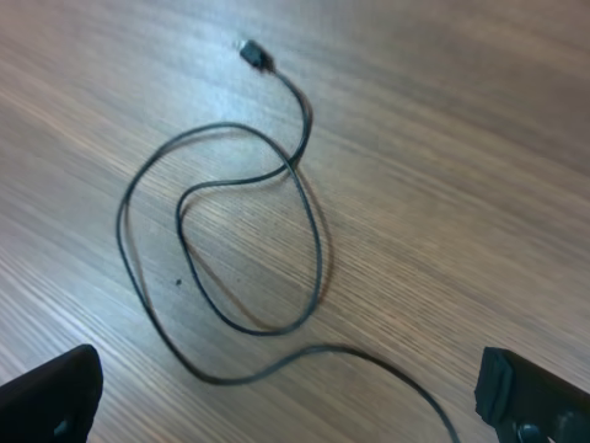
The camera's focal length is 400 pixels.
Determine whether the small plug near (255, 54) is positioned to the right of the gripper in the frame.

no

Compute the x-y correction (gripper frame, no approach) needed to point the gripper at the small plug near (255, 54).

Go 32 millimetres left and 61 millimetres up.

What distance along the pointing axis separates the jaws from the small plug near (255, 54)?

Still 249 millimetres.

